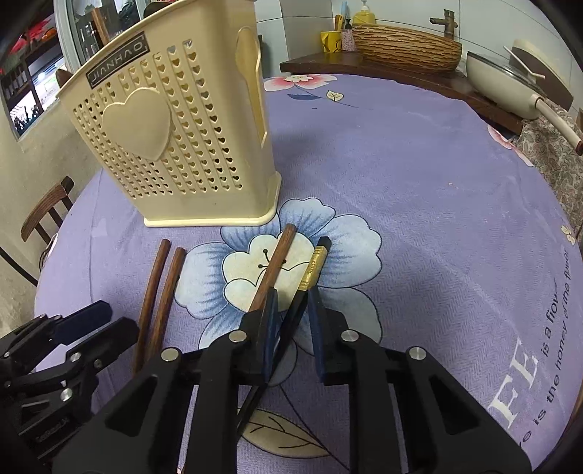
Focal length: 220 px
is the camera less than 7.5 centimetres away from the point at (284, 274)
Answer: No
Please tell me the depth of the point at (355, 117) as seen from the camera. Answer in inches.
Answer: 10.2 inches
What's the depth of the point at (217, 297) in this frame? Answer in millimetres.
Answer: 136 millimetres
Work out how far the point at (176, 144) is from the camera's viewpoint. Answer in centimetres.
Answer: 11.2 centimetres
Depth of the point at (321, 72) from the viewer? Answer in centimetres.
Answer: 56.5 centimetres
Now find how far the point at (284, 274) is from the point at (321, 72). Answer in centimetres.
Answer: 69.2 centimetres
